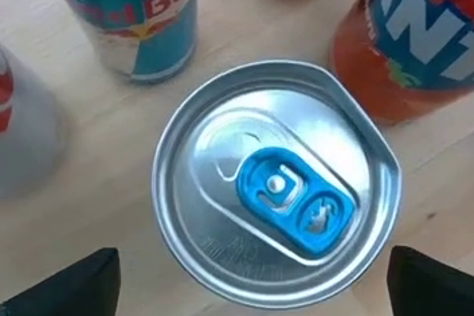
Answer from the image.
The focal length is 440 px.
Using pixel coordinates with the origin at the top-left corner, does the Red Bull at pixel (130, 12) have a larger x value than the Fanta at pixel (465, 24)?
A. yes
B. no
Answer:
B. no
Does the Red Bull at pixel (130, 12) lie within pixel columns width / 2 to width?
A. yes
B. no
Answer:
B. no
